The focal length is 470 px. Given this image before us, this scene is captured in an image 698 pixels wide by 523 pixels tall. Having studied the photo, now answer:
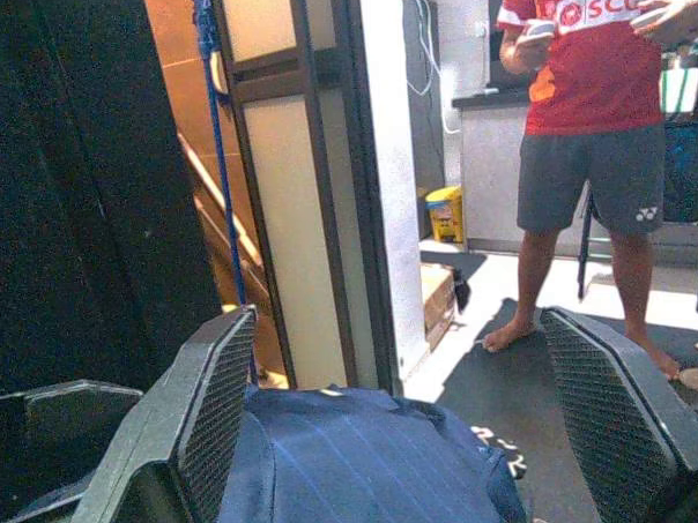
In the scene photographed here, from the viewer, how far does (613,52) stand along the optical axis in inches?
40.71

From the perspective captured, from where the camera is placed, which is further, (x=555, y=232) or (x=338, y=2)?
(x=555, y=232)

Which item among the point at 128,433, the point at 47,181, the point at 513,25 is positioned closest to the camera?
the point at 128,433

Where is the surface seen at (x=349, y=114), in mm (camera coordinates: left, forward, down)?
(-3, 982, -310)

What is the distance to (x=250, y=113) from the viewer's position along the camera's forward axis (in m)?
1.028

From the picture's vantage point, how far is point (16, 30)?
0.279m

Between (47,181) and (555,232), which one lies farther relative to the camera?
(555,232)

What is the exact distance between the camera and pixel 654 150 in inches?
41.66

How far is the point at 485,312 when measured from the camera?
151.9cm

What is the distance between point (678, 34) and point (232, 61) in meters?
0.910

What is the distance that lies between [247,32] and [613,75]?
81.5 centimetres

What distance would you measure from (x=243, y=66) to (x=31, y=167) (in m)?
0.781

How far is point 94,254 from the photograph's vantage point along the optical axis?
1.085ft

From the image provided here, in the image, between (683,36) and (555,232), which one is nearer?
(683,36)

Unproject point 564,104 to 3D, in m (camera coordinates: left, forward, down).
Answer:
(-0.522, 1.113, -0.379)

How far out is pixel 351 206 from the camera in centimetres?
102.3

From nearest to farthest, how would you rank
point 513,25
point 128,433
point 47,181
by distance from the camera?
1. point 128,433
2. point 47,181
3. point 513,25

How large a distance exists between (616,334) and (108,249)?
0.337 m

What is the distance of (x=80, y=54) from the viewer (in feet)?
1.020

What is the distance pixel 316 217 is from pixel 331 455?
0.803 m

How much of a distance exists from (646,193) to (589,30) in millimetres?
397

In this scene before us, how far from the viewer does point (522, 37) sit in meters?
1.102

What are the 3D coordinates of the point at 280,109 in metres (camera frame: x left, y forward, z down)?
(0.141, 0.966, -0.316)
